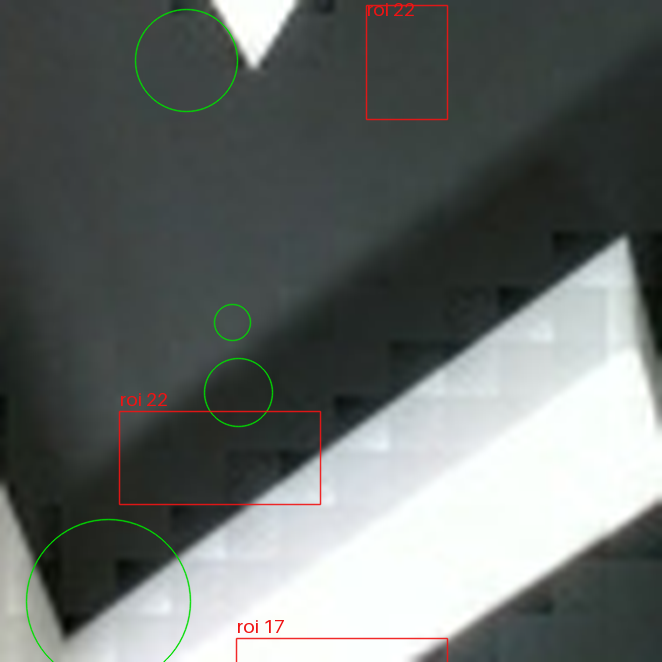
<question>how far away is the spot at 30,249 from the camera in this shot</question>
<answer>approx. 25.3 centimeters</answer>
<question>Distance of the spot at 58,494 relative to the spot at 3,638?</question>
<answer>approx. 2.2 centimeters</answer>
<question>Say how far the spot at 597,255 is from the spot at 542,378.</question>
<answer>approx. 2.5 centimeters</answer>
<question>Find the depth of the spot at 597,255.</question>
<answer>approx. 23.0 centimeters</answer>
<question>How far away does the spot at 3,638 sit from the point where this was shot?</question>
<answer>approx. 25.9 centimeters</answer>
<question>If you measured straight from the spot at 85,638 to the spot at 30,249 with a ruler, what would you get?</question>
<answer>approx. 5.6 centimeters</answer>
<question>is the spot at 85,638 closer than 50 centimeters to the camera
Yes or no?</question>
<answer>yes</answer>
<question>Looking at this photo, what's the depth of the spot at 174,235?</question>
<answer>approx. 24.7 centimeters</answer>
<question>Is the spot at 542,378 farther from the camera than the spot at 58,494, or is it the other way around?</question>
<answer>the spot at 58,494</answer>
